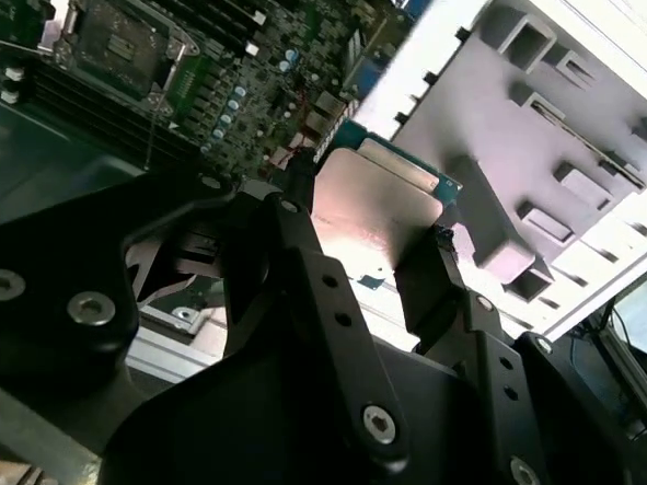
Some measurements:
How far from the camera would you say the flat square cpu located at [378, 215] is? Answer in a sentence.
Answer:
The range from the camera to the flat square cpu located at [378, 215] is 0.142 m.
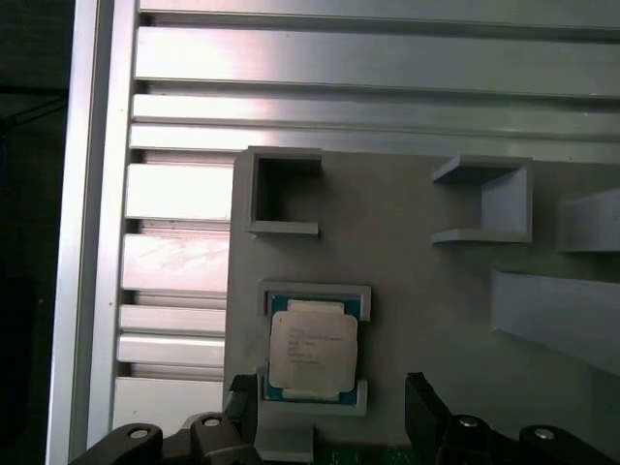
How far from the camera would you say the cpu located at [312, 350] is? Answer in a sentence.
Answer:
The range from the camera to the cpu located at [312, 350] is 0.190 m.
